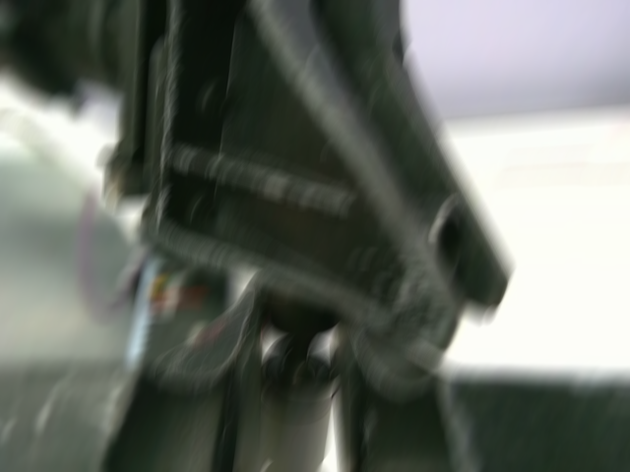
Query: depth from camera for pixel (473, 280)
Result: Around 9.9 cm.
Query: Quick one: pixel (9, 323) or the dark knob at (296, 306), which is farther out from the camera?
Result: Pixel (9, 323) is further away.
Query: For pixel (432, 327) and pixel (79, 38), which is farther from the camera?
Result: I'd go with pixel (79, 38).
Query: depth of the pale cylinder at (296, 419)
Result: Estimated at 13.0 cm.
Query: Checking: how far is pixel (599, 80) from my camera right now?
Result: That's 64.4 cm.
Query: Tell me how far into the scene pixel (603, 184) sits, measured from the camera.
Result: It's about 55.0 cm away.
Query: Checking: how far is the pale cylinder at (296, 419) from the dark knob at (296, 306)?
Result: It comes to 4.2 cm.
